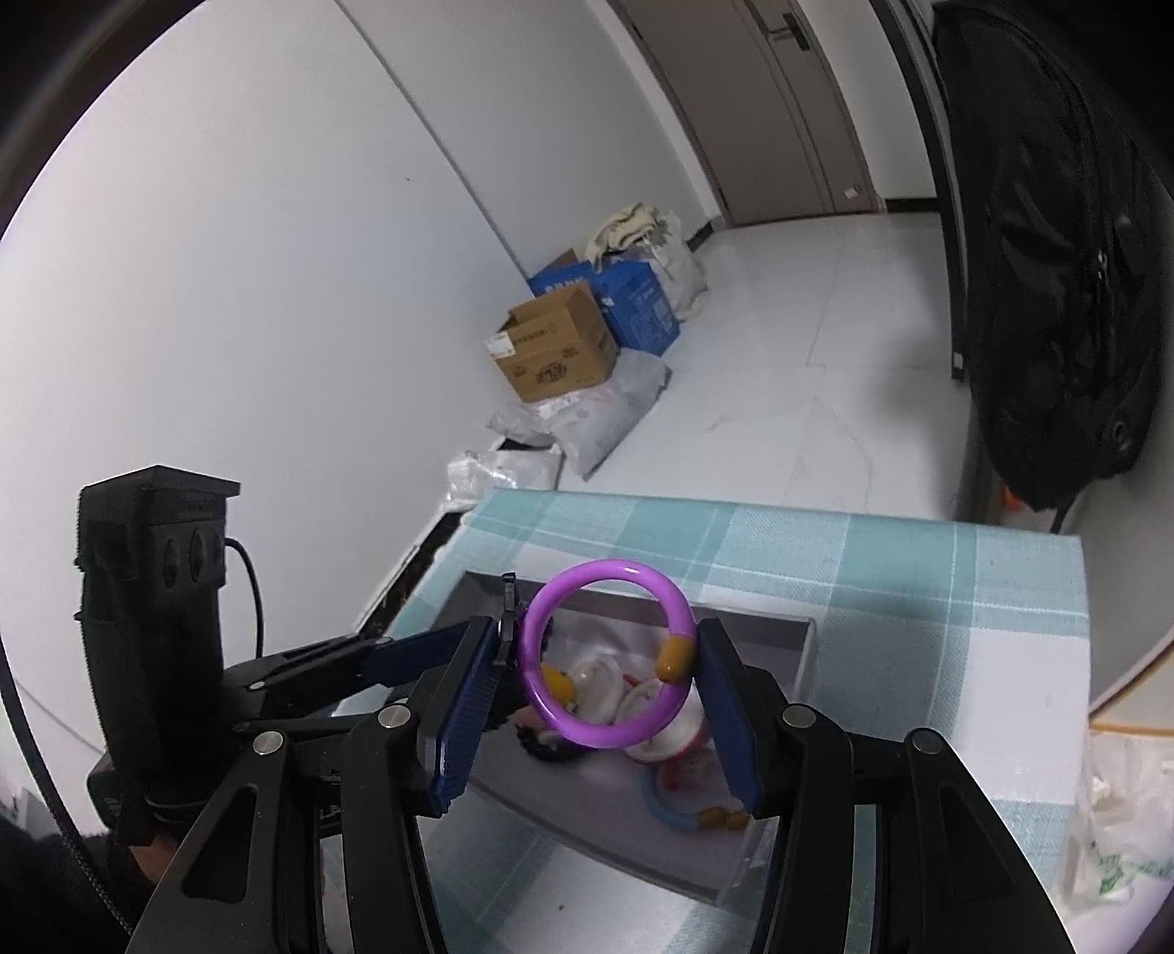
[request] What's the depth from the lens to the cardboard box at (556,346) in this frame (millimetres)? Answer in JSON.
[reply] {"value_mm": 1036}
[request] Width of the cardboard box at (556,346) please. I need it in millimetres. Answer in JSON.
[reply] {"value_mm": 289}
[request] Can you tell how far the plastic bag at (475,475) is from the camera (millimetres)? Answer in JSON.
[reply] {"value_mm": 1076}
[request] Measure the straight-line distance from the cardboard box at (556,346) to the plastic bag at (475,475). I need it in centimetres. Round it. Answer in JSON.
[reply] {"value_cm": 37}
